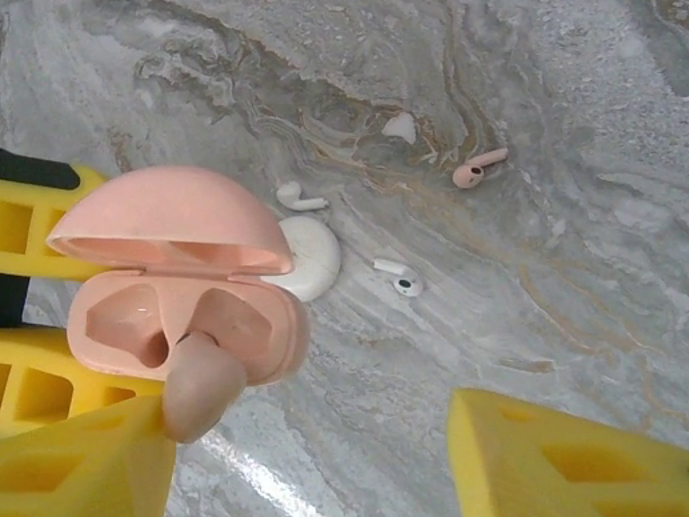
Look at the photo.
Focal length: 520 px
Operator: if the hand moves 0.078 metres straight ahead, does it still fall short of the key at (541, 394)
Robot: This photo doesn't show any key.
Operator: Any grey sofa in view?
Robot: no
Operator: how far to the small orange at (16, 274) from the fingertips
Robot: I don't see the small orange anywhere in the frame.
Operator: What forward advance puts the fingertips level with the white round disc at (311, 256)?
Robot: 0.185 metres
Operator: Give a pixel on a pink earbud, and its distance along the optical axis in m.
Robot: (477, 169), 0.277 metres
